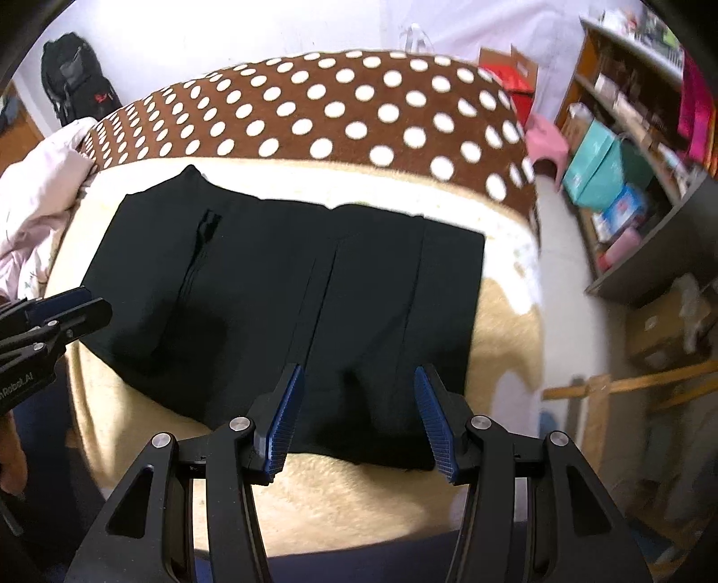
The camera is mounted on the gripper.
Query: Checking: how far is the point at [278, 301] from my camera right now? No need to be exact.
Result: Roughly 20 centimeters.
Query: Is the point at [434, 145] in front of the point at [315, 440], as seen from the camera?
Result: No
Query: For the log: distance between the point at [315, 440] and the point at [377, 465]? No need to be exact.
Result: About 4 centimeters.
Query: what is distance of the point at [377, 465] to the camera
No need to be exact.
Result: Approximately 16 centimeters.
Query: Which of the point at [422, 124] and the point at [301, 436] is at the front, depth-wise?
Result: The point at [301, 436] is closest.
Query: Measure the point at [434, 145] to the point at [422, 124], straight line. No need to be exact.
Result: Somewhere around 3 centimeters.
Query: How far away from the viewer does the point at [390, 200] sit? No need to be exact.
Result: 24 centimeters.
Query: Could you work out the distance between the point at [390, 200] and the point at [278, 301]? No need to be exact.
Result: It comes to 13 centimeters.
